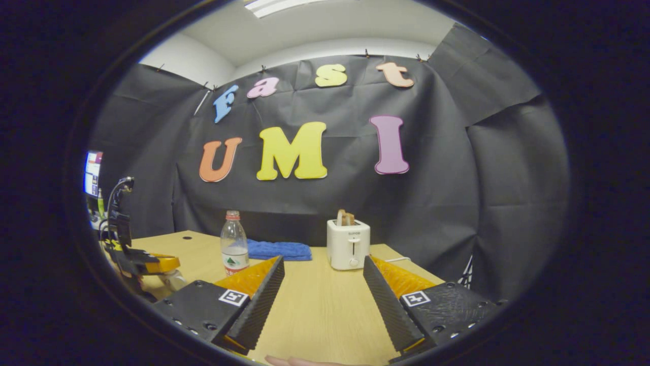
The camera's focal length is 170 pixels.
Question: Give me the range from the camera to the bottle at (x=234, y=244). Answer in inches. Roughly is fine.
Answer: 11

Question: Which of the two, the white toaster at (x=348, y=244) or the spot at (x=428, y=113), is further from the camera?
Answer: spot at (x=428, y=113)

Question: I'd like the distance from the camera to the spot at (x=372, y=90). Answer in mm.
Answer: 729

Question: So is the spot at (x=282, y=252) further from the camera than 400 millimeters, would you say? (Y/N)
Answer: Y

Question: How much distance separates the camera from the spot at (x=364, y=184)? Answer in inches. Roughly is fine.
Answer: 27

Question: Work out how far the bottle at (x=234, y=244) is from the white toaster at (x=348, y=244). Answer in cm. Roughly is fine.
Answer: 31

